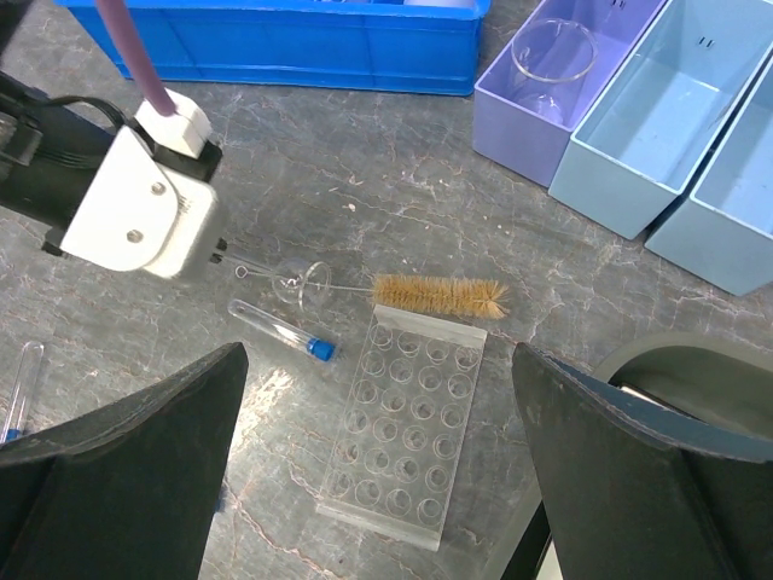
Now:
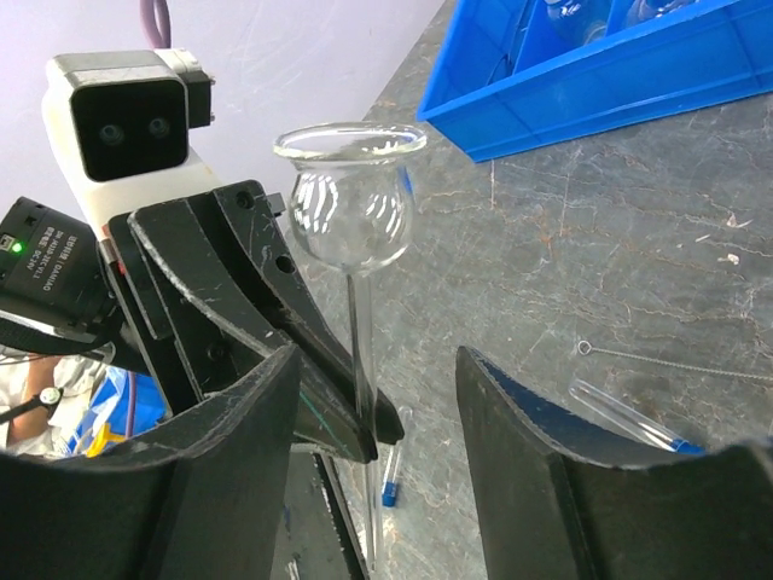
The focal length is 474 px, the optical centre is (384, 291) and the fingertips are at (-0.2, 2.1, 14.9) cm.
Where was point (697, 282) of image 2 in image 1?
[328, 222]
